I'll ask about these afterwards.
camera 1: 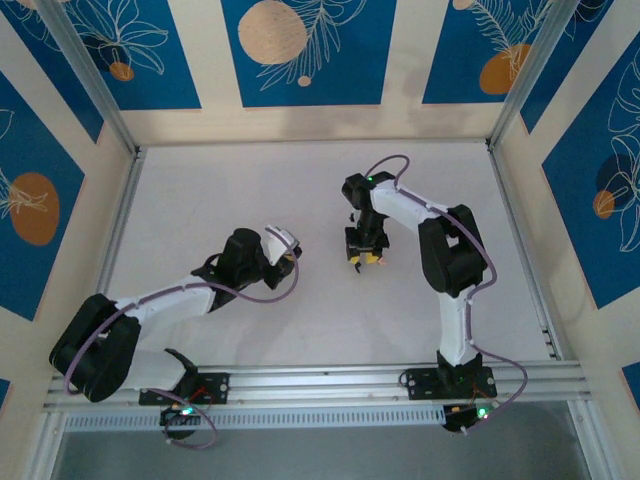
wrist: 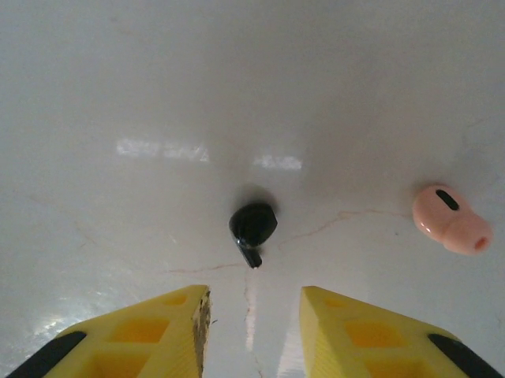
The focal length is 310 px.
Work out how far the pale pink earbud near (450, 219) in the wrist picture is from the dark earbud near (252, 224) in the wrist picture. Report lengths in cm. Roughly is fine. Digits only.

6

